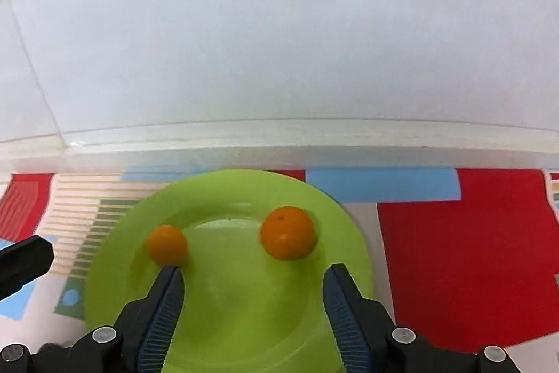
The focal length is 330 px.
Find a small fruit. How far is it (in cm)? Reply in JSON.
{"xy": [288, 236], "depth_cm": 23.5}
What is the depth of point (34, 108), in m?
0.307
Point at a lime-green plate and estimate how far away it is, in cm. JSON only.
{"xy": [253, 344], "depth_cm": 20.3}
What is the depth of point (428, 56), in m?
0.234
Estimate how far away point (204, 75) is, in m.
0.272
